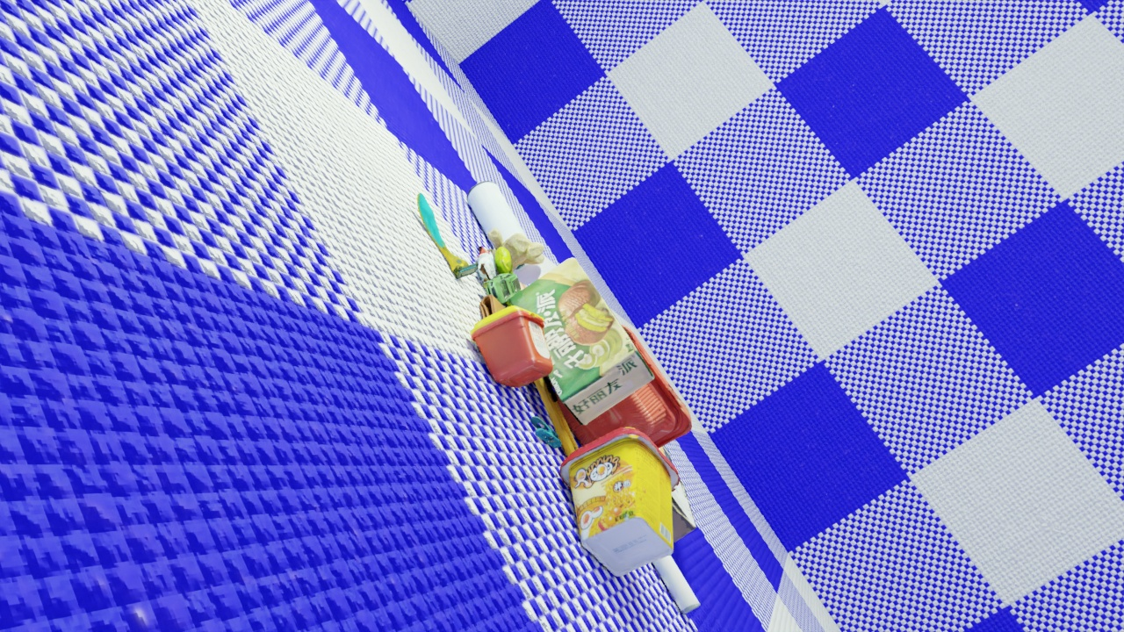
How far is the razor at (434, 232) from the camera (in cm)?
110.9
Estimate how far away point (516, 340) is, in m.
1.081
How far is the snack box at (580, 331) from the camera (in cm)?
107.8
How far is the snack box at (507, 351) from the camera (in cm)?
96.8
